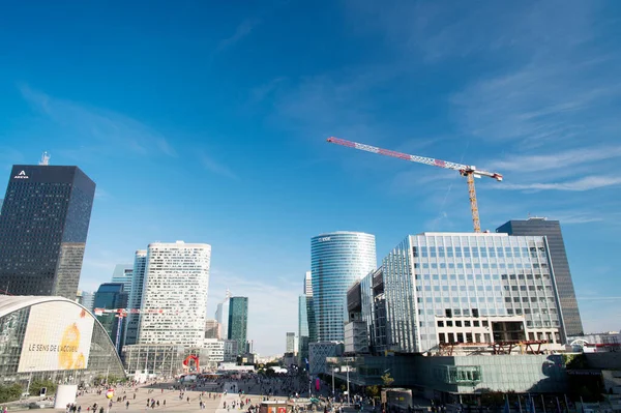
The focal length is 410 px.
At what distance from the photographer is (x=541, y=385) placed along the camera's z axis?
7050 cm

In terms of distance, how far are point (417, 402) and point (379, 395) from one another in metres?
10.3

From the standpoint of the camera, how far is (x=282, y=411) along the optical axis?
5253cm

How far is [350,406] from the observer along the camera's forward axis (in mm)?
74250

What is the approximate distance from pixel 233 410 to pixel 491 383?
44.0 metres

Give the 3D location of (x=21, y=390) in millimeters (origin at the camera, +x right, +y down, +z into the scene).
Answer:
(-54807, 34904, 78500)

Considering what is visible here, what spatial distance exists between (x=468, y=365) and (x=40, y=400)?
78605mm

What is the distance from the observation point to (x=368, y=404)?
7638 cm

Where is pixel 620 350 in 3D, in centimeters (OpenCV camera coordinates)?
(4727, 2194, 6319)

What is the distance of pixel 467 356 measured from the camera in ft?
234

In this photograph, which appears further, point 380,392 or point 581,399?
point 380,392

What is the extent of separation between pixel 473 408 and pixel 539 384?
1362cm

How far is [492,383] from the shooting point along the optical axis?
70312 millimetres

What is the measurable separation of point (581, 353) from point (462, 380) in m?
21.5

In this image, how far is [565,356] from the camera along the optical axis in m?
71.7

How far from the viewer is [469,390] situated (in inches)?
2744

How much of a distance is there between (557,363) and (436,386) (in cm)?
2116

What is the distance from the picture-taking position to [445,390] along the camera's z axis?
73.6 metres

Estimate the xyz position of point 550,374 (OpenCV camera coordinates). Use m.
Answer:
(41.09, 28.76, 71.06)

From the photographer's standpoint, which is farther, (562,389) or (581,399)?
(562,389)

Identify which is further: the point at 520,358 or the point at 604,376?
the point at 520,358
